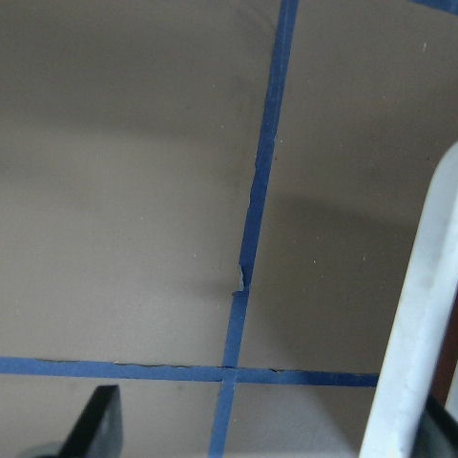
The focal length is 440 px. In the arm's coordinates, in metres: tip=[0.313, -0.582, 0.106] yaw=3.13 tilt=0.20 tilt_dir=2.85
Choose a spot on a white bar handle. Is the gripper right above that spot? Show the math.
White bar handle: pixel (432, 287)
Going straight down, the gripper lands at: (205, 301)
Error right in the picture: about 0.047 m
Error up in the picture: about 0.044 m
Picture right, in the arm's axes = (cos(yaw), sin(yaw)) = (cos(3.13), sin(3.13)) = (-1.000, 0.012)
Picture up, in the arm's axes = (-sin(yaw), cos(yaw)) = (-0.012, -1.000)
Move = error right * picture right + error up * picture up = 0.047 * (-1.000, 0.012) + 0.044 * (-0.012, -1.000) = (-0.048, -0.043) m
New position = tip + move = (0.313, -0.582) + (-0.048, -0.043) = (0.265, -0.625) m
Distance to move = sqrt((-0.048)^2 + (-0.043)^2) = 0.064 m
Lined up (within 0.02 m)? 0.064 >= 0.02, so no
